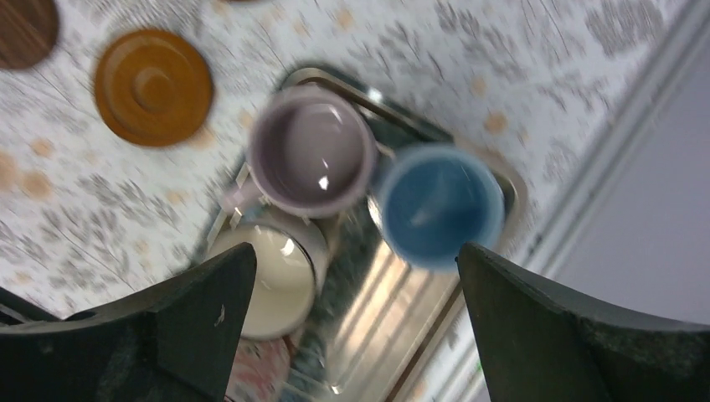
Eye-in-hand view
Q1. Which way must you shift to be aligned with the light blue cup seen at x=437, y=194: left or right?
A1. right

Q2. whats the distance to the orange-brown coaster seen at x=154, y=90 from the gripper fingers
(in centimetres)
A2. approximately 29.4 centimetres

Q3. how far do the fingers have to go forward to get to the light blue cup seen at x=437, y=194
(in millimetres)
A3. approximately 149 millimetres

